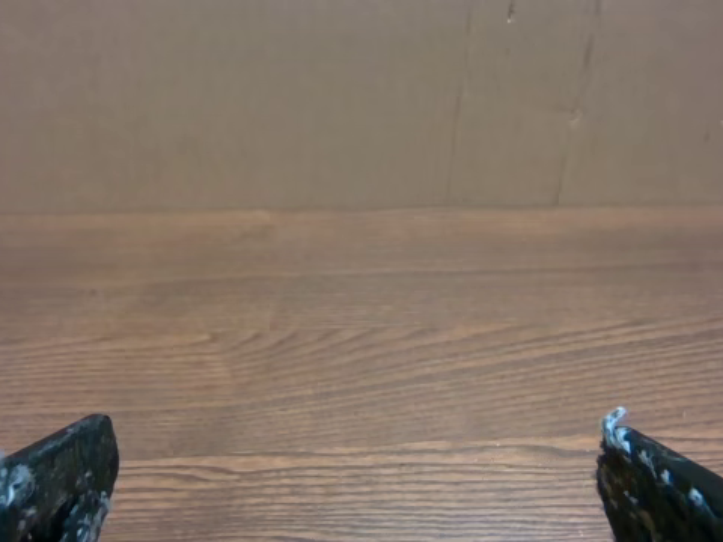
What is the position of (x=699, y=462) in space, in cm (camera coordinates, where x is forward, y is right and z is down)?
(29.3, 20.6, 11.7)

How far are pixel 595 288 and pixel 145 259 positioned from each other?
1.469ft

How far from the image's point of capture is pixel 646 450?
81 mm

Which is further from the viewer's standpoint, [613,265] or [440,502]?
[613,265]

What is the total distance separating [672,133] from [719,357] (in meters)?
0.35

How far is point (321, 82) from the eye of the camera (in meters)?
0.55

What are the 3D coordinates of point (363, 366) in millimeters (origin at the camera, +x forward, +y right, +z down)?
(366, 2, 71)

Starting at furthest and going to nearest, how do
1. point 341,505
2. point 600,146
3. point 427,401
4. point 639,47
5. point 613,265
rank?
point 600,146
point 639,47
point 613,265
point 427,401
point 341,505

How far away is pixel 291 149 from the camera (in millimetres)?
587

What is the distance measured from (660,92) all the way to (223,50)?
20.23 inches

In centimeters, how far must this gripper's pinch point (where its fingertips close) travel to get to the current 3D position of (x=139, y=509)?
22.9

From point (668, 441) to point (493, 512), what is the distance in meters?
0.13

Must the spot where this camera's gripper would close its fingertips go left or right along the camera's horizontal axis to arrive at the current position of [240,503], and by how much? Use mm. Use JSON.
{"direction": "left", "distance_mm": 67}

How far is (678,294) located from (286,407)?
1.247ft

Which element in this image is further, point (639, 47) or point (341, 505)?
point (639, 47)

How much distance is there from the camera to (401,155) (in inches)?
23.57

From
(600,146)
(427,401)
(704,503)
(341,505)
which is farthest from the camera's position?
(600,146)

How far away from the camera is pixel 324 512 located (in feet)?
0.87

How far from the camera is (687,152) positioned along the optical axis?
62.1 cm

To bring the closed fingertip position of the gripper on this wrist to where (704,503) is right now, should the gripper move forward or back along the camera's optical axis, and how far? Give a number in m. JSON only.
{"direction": "back", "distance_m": 0.028}

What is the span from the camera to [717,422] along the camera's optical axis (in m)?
0.32

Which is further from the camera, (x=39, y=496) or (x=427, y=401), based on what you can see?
(x=427, y=401)

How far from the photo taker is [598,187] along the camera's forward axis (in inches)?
25.02

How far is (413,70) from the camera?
55.3 cm

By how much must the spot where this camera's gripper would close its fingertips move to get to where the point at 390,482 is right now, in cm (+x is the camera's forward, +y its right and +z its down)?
(18.6, 1.7, 8.8)

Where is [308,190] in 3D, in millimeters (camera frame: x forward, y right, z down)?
(612, -67, -100)

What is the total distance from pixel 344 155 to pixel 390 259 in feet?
0.53
